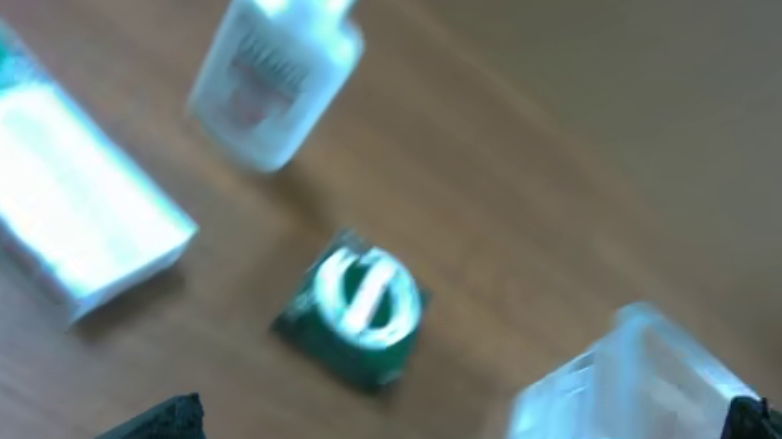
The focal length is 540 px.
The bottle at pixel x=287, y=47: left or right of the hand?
left
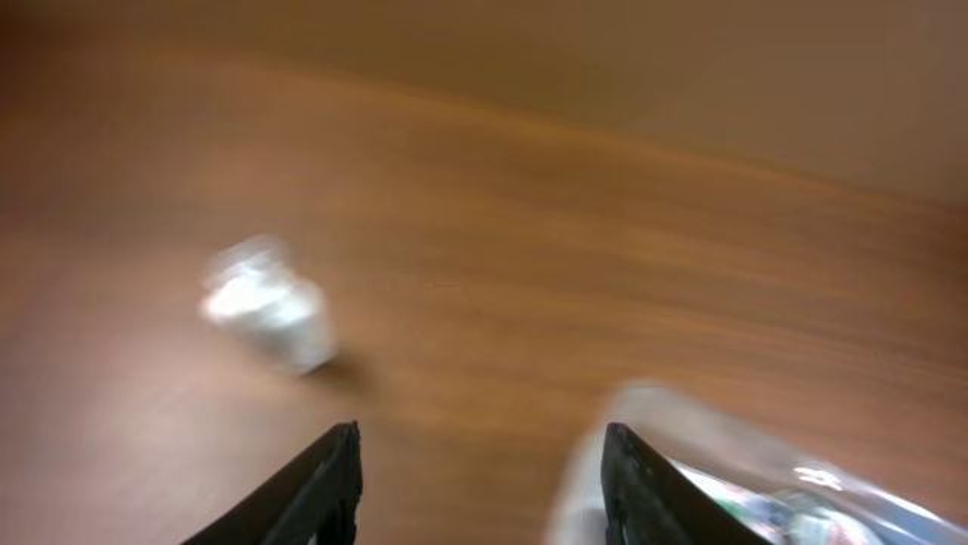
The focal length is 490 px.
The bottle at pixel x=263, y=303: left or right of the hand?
left
